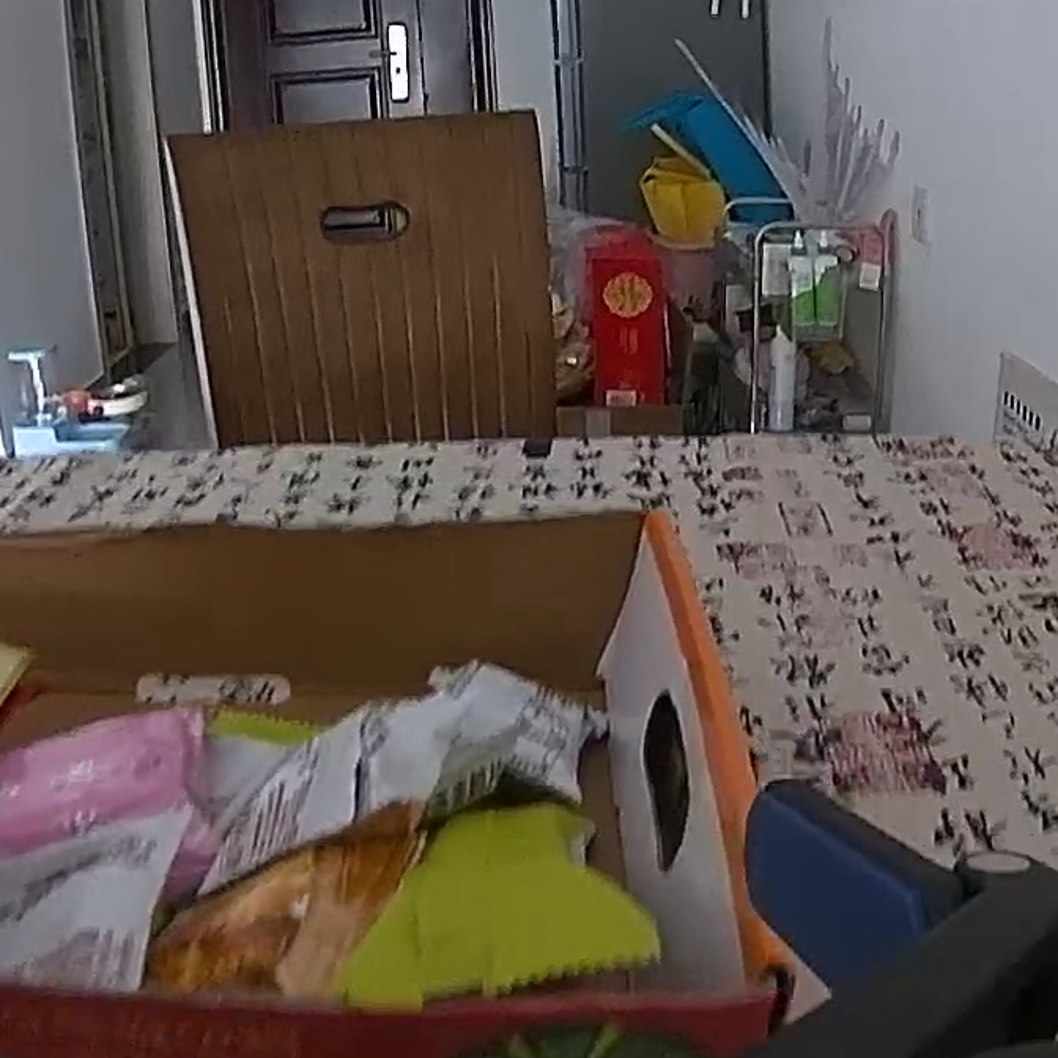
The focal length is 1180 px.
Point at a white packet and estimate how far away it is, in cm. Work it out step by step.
Pixel: (369, 764)
Endpoints: (224, 826), (455, 729)
Apparent size = √((455 - 224)² + (826 - 729)²) = 251 px
Actual size ≈ 6.2 cm
Depth = focal length · actual size / apparent size = 1180 · 6.2 / 251 = 29.1 cm
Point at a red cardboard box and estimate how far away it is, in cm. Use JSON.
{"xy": [622, 266], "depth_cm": 190.9}
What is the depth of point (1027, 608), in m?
0.444
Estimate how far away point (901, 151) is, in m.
1.786
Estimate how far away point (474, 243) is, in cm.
121.0
